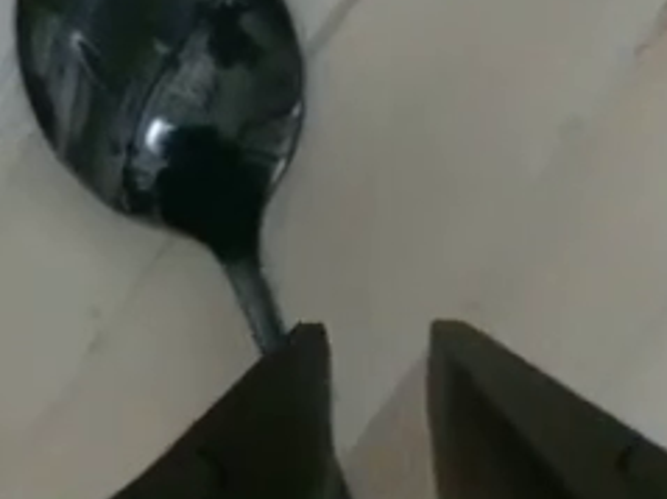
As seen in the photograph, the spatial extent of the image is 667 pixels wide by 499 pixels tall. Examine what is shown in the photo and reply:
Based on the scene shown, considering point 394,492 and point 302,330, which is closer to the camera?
point 302,330

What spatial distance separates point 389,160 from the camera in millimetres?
143

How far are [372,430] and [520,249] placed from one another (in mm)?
38

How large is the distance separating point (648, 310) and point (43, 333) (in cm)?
9.8

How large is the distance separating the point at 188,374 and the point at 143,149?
0.038 metres

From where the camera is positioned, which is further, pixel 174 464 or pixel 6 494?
pixel 6 494

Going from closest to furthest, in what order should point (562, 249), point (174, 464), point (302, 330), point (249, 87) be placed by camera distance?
point (174, 464) → point (302, 330) → point (249, 87) → point (562, 249)

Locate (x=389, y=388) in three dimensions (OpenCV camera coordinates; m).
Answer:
(0.009, 0.022, 0.147)

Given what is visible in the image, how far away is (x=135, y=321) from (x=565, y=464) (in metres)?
0.083

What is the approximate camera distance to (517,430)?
7.7 centimetres

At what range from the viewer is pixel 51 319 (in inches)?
5.38

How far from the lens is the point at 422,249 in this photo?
0.477 ft

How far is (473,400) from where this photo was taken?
3.37 inches

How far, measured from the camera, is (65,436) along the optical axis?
13.9 cm

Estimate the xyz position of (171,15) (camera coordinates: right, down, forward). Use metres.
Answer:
(-0.023, -0.033, 0.124)

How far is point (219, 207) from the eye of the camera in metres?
0.128

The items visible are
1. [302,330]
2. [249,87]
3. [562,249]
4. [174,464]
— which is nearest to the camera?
[174,464]

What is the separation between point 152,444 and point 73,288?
27 millimetres

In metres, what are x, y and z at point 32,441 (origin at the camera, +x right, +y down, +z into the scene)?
(-0.046, 0.029, 0.138)

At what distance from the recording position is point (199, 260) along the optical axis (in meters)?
0.139

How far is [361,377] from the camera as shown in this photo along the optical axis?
146 millimetres

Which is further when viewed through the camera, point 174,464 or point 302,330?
point 302,330
